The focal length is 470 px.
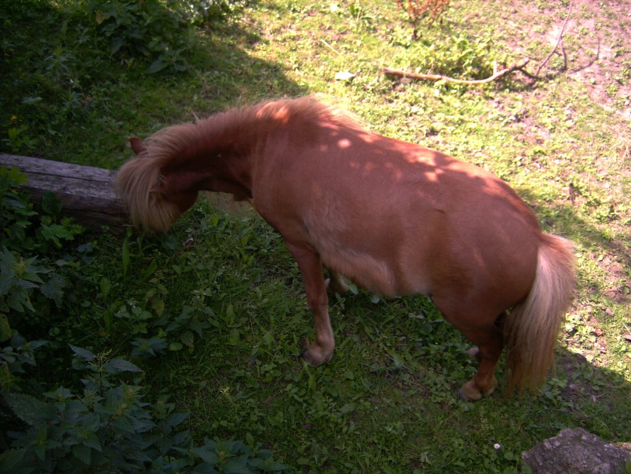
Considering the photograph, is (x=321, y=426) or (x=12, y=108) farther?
(x=12, y=108)

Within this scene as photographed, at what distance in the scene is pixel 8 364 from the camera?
248 cm

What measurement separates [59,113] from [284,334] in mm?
3361

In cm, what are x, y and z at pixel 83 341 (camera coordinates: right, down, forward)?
(-172, 77, 346)

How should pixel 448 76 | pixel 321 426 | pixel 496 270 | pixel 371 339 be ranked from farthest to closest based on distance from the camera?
1. pixel 448 76
2. pixel 371 339
3. pixel 321 426
4. pixel 496 270

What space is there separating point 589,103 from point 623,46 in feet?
5.35

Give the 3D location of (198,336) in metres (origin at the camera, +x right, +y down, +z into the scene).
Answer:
(-0.93, 0.79, 3.71)

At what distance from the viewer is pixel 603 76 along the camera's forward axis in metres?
6.58

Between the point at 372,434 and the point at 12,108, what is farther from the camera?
the point at 12,108

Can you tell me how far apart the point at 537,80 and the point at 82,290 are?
243 inches

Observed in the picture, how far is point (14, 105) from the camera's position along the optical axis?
191 inches

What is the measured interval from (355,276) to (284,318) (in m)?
0.96

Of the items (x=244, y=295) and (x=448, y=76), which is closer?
(x=244, y=295)

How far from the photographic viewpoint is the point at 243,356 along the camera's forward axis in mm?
3721

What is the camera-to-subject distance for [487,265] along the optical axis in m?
2.83

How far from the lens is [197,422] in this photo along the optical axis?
3266mm

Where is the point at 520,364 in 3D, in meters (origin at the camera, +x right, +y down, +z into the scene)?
(1.41, 0.87, 3.21)

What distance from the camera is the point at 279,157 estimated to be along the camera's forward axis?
3.33m

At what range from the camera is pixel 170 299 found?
3.84 m

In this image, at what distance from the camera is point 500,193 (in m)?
2.95

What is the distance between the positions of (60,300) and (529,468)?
3436mm

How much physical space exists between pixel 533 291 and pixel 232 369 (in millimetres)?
2230

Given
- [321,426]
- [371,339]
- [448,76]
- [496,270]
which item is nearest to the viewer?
[496,270]
